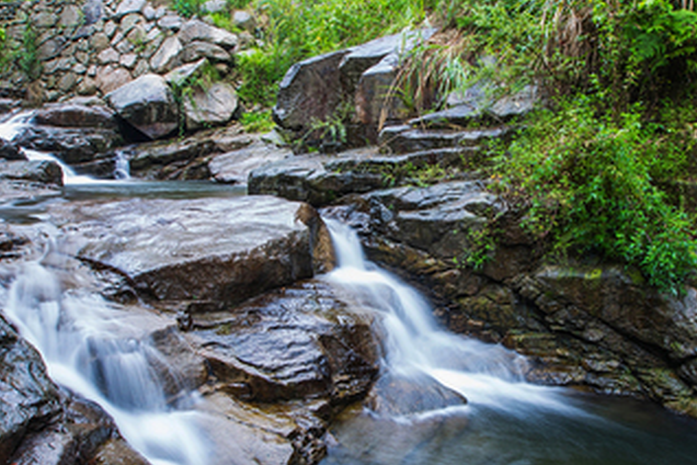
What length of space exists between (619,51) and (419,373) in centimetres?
371

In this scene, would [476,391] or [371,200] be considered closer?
[476,391]

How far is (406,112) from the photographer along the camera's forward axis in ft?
25.1

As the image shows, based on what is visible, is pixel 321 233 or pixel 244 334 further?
pixel 321 233

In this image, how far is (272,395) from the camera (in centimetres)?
451

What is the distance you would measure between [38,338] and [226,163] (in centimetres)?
629

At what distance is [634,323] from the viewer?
4.97 metres

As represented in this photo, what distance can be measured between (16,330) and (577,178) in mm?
4712

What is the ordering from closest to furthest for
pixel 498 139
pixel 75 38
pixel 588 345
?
pixel 588 345
pixel 498 139
pixel 75 38

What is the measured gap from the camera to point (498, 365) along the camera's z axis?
5418mm

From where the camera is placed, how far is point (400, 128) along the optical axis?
283 inches

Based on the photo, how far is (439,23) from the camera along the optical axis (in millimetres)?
8104

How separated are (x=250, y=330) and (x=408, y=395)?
1.45 m

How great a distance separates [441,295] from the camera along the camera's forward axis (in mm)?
5991

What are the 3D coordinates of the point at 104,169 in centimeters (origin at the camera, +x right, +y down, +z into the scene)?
(-423, -105, 1105)

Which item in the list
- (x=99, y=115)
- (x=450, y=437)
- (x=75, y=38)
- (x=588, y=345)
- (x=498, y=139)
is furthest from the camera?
(x=75, y=38)

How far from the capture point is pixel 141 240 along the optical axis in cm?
576

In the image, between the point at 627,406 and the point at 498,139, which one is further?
the point at 498,139

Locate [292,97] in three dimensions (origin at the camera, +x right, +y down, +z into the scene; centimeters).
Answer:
(-77, -201, 912)

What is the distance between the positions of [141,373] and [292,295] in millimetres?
1593

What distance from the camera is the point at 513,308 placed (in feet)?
18.5

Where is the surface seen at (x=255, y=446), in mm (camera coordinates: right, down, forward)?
(-616, 1475, 3957)

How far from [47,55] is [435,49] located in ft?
40.2
